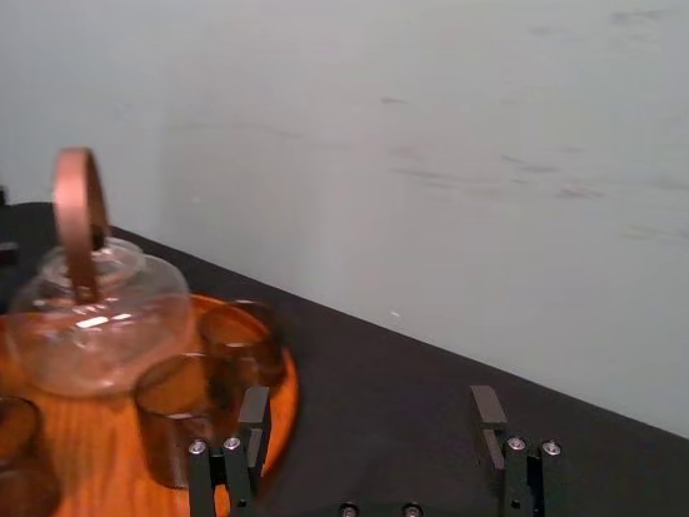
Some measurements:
| 3D distance between the surface at 81,69 and the surface at 423,149 | 53.5 centimeters. |
| the surface at 423,149 distance from lens | 42.4 centimeters. |
| depth of the surface at 517,399 | 39.8 centimeters. |
| range to the surface at 350,198 | 48.5 centimeters. |
| the surface at 667,71 z-depth | 30.8 centimeters. |
